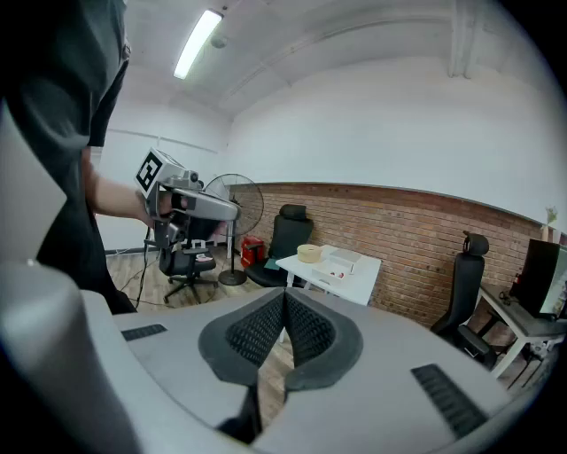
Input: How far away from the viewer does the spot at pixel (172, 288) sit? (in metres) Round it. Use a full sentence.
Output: The spot at pixel (172, 288) appears at a camera distance of 1.3 m.
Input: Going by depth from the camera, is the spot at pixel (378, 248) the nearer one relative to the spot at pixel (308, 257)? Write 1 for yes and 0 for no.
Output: 0
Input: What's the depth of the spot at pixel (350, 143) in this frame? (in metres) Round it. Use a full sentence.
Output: From the lens, the spot at pixel (350, 143) is about 1.2 m away.
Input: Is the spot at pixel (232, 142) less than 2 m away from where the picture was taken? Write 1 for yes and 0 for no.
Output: 0
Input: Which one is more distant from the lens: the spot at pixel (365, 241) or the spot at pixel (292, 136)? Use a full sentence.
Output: Comparing the spot at pixel (292, 136) and the spot at pixel (365, 241), the more distant object is the spot at pixel (292, 136).
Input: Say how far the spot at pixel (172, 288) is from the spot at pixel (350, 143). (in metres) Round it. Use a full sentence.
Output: The distance separating the spot at pixel (172, 288) and the spot at pixel (350, 143) is roughly 2.6 m.
